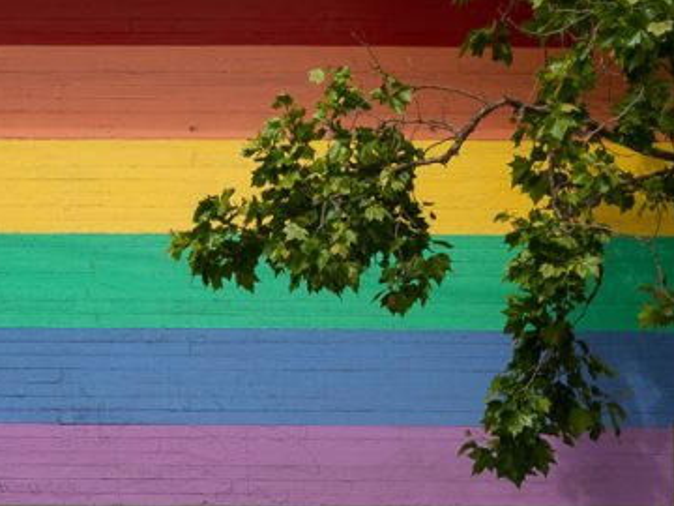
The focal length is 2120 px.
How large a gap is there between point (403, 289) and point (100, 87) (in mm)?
3836

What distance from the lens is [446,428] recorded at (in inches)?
505

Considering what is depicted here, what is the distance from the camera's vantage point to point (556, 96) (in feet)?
31.6

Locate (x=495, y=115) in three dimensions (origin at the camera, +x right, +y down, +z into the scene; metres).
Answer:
(0.96, -0.84, 12.96)

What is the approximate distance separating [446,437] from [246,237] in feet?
11.0

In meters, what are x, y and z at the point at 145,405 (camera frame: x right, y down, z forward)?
(-1.16, 0.92, 12.76)

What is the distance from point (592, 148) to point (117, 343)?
3.37 m

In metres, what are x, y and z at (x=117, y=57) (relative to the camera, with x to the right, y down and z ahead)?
(-1.35, -1.20, 12.93)

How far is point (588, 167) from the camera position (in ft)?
31.2

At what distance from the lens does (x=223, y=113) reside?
12.9 metres

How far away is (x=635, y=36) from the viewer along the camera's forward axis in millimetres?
9205

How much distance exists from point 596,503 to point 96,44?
162 inches

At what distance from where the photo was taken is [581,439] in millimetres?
12849

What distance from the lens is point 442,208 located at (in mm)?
12952

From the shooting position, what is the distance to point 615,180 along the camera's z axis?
9.63m

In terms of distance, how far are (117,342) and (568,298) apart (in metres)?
3.71

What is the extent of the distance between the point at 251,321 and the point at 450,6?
7.46 ft

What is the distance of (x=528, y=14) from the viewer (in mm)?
13127
